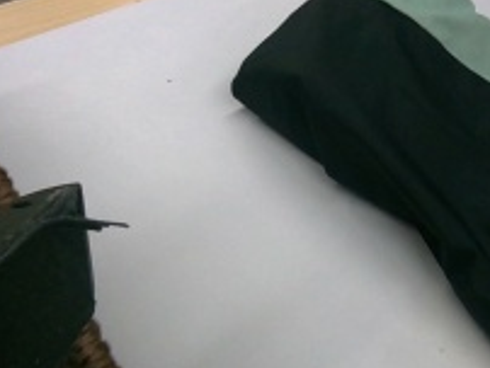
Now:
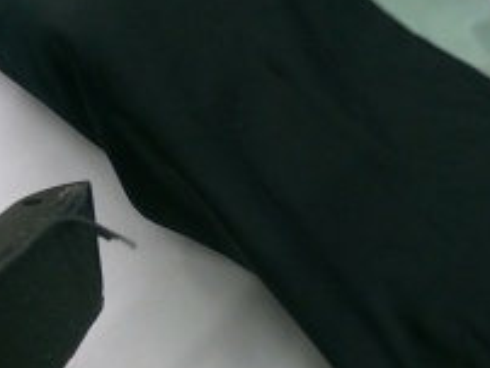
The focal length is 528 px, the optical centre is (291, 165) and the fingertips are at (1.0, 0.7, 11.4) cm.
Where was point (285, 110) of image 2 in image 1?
[412, 115]
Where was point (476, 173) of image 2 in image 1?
out of view
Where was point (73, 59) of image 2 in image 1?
[299, 91]
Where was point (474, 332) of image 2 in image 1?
out of view
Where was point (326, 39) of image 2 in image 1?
[435, 82]
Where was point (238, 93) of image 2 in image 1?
[387, 106]
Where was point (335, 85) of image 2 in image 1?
[441, 105]
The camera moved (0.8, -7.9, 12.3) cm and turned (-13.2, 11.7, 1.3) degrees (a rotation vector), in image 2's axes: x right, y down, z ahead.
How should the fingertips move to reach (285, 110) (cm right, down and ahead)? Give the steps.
Match in image 1: (412, 115)
Lens distortion: small
Without the rotation = (412, 115) rotated by (13.2, -11.7, -1.3) degrees = (302, -12)
Shift in y = -12 − 110 = -122 px
Pixels from centre = -12 − 165 = -177 px
Depth = (focal length × move down − pixels from centre × move ahead) / shift = (528 × (-7.9) − (-177) × 12.3) / (-122) = (-4171.2 − (-2177.1)) / (-122) = -1994.1 / (-122) = 16.3 cm
Right of the camera = (x − centre x) × depth / focal length = (285 − 291) × 16.3 / 528 = -0.2 cm
Down from the camera = (y − centre y) × depth / focal length = (110 − 165) × 16.3 / 528 = -1.7 cm
Offset = (right, down, depth) − fingertips = (-0.2, -1.7, 16.3) − (1.0, 0.7, 11.4) = (-1.2, -2.4, 4.9) cm
If I closed now, would that point be between the fingertips? no
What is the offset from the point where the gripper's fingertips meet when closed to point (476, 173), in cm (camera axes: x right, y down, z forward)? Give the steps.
Match in image 1: out of view, so can't triangulate
Depth ≈ 18.2 cm
Right of the camera = (x − centre x) × depth / focal length = (476 − 291) × 18.2 / 528 = 6.4 cm
Down from the camera = (y − centre y) × depth / focal length = (173 − 165) × 18.2 / 528 = 0.3 cm
Offset = (right, down, depth) − fingertips = (6.4, 0.3, 18.2) − (1.0, 0.7, 11.4) = (5.4, -0.4, 6.8) cm
If I closed now, would that point be between the fingertips? no
